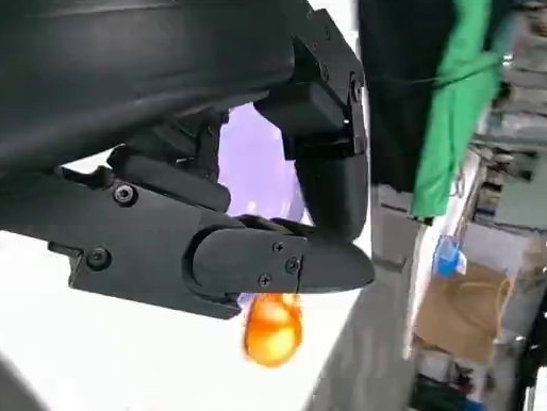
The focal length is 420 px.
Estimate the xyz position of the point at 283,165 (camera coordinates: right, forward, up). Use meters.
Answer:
(0.011, 0.449, 0.043)

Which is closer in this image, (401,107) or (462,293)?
(401,107)

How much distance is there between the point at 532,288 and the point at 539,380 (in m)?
1.098

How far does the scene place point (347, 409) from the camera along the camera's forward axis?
3.050m

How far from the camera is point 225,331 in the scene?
0.433 m

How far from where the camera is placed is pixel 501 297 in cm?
121.2

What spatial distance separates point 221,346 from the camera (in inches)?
17.18

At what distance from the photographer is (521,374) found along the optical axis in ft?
15.294

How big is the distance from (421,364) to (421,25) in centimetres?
522.3

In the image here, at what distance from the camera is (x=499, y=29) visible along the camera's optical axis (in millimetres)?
961

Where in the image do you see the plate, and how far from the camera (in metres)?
(259, 164), 0.411 metres

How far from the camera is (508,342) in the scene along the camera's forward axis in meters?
4.828

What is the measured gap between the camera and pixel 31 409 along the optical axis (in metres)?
0.261

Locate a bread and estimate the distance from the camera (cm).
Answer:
(271, 329), 45.9 cm

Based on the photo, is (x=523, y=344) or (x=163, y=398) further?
(x=523, y=344)

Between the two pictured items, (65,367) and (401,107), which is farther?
(401,107)

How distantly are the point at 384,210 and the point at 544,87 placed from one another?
5.061m

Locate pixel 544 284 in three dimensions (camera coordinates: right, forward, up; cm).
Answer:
(331.7, 492.2, -98.0)

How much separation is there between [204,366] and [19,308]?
0.216m
